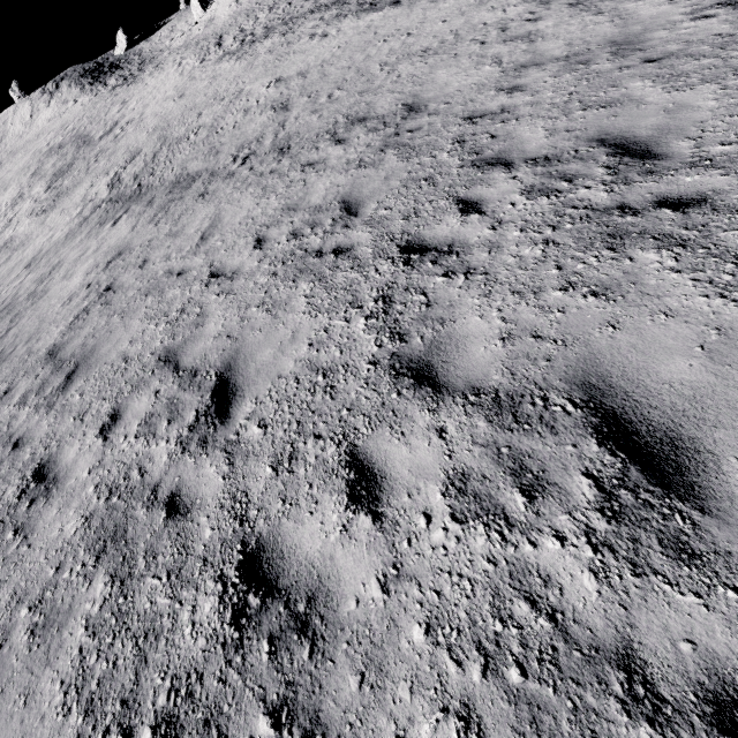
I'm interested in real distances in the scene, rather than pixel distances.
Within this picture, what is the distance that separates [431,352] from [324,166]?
6887mm

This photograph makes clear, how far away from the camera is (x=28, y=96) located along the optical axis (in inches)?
2231

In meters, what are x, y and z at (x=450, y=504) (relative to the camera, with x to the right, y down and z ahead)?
(0.58, 0.97, 2.63)

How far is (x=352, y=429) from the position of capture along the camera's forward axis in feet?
11.2

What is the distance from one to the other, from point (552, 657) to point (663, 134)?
18.8ft

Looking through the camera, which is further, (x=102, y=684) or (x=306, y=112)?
(x=306, y=112)

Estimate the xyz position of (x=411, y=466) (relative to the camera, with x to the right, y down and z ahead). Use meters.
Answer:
(0.34, 0.78, 2.95)

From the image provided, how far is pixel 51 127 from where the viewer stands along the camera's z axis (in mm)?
44656

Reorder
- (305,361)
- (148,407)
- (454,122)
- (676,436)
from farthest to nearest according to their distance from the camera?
1. (454,122)
2. (148,407)
3. (305,361)
4. (676,436)

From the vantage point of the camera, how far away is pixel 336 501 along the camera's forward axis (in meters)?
3.00

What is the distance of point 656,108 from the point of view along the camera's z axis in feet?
16.1

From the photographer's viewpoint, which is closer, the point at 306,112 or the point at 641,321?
the point at 641,321

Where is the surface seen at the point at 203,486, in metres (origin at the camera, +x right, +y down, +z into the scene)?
(-1.64, 1.16, 3.67)

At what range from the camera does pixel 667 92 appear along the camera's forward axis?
199 inches

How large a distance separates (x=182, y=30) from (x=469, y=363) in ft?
231

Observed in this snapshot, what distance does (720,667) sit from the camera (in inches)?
66.7

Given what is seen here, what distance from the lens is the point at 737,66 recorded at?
484cm

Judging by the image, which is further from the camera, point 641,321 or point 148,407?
point 148,407

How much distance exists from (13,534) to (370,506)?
445 cm

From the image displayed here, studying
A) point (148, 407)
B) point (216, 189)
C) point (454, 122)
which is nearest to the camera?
point (148, 407)

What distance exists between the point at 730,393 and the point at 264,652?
11.5 feet

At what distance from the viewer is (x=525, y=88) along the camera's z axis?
279 inches

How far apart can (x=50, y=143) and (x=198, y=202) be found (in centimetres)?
4389
